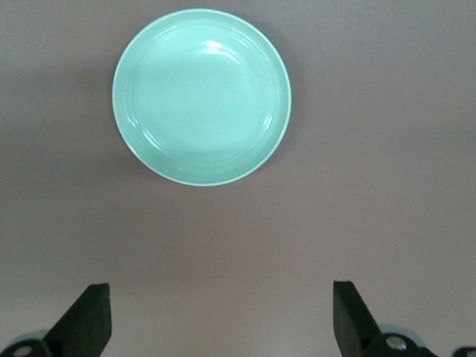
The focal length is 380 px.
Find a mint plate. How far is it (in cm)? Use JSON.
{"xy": [200, 96], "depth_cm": 43.7}
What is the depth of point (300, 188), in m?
0.475
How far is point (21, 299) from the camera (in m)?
0.506
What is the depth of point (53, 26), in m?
0.413
